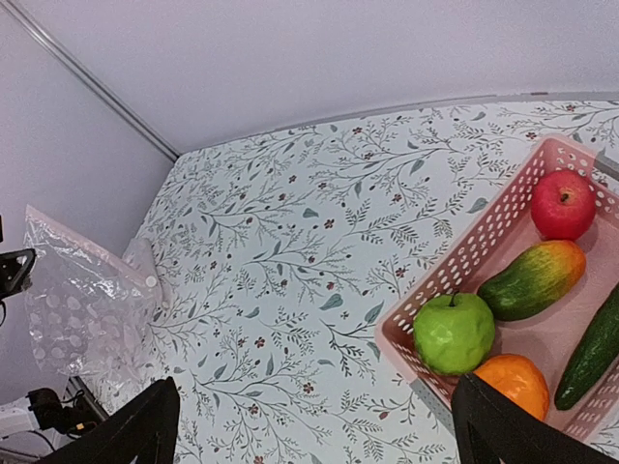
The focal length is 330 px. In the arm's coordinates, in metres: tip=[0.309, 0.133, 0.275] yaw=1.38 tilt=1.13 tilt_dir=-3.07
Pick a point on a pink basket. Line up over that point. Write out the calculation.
Pink basket: pixel (504, 231)
Where the gripper would land: (428, 411)
Gap right in the picture ~ 0.110 m
Gap up in the picture ~ 0.174 m
Picture right, in the arm's axes = (cos(yaw), sin(yaw)) = (cos(1.38), sin(1.38)) = (0.190, 0.982)
Picture up, in the arm's axes = (-sin(yaw), cos(yaw)) = (-0.982, 0.190)
Move = gap right * picture right + gap up * picture up = 0.110 * (0.190, 0.982) + 0.174 * (-0.982, 0.190) = (-0.150, 0.141) m
Goal = tip + move = (0.309, 0.133) + (-0.150, 0.141) = (0.159, 0.274) m
Length of the move = sqrt((-0.150)**2 + 0.141**2) = 0.206 m
Already lined up (within 0.02 m)? 0.206 >= 0.02, so no
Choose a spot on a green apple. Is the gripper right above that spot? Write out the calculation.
Green apple: pixel (455, 324)
Where the gripper would land: (428, 411)
Gap right in the picture ~ 0.032 m
Gap up in the picture ~ 0.069 m
Picture right, in the arm's axes = (cos(yaw), sin(yaw)) = (cos(1.38), sin(1.38)) = (0.190, 0.982)
Picture up, in the arm's axes = (-sin(yaw), cos(yaw)) = (-0.982, 0.190)
Move = gap right * picture right + gap up * picture up = 0.032 * (0.190, 0.982) + 0.069 * (-0.982, 0.190) = (-0.062, 0.045) m
Goal = tip + move = (0.309, 0.133) + (-0.062, 0.045) = (0.247, 0.178) m
Length of the move = sqrt((-0.062)**2 + 0.045**2) = 0.077 m
Lined up (within 0.02 m)? 0.077 >= 0.02, so no
